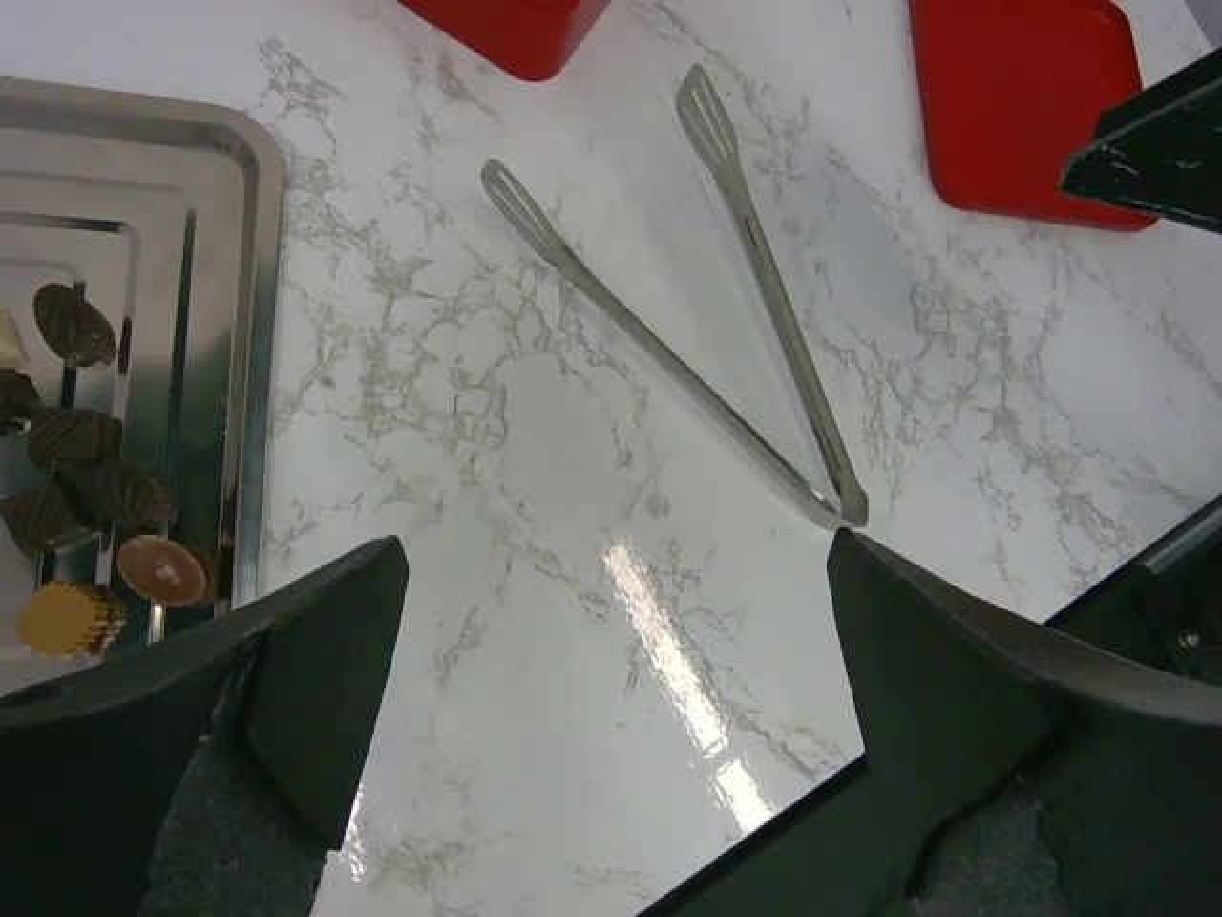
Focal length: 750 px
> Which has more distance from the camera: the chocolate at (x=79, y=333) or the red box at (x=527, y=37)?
the red box
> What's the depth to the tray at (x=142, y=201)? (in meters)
roughly 0.359 m
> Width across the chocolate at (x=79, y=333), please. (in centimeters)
roughly 2.5 cm
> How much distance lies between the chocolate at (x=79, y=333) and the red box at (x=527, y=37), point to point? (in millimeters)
roughly 263 mm
